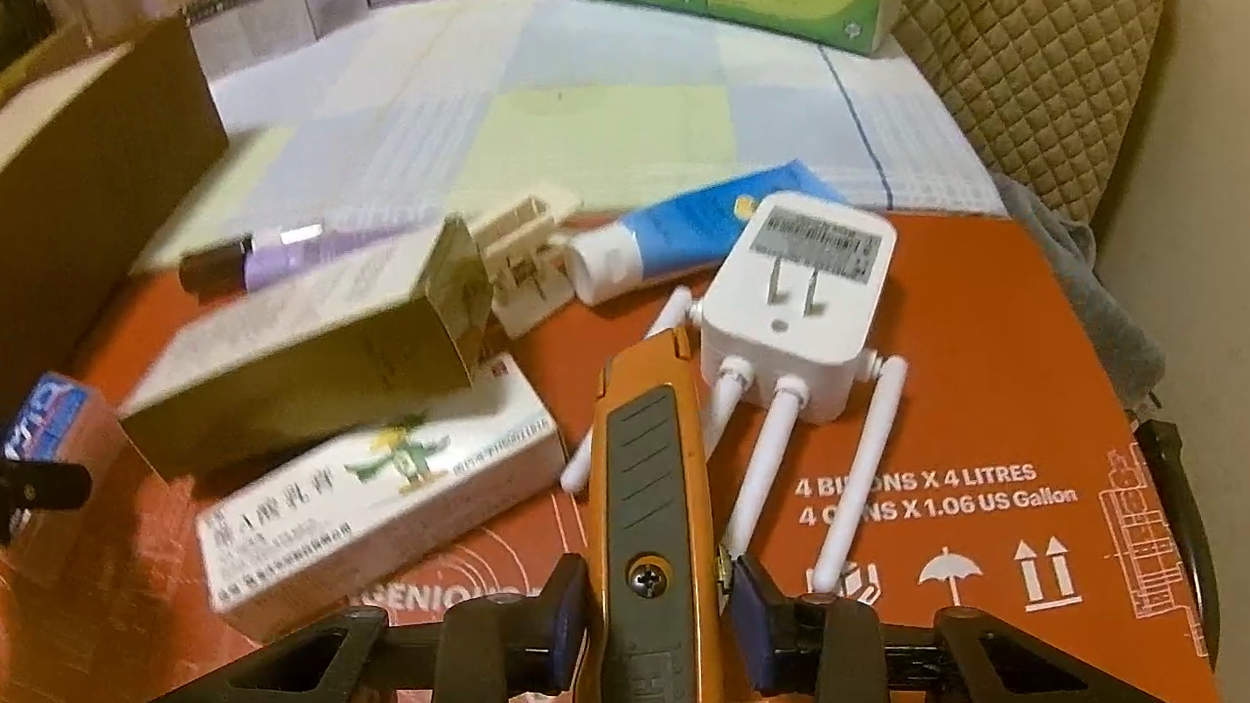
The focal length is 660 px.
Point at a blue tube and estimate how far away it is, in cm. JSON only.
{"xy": [687, 233], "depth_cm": 27.0}
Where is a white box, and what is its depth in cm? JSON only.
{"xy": [357, 509], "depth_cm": 18.3}
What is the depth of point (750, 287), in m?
0.224
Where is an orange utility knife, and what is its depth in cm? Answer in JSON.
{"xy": [649, 690], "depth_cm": 11.6}
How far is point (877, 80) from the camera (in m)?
0.382
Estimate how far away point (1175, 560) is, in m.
0.186
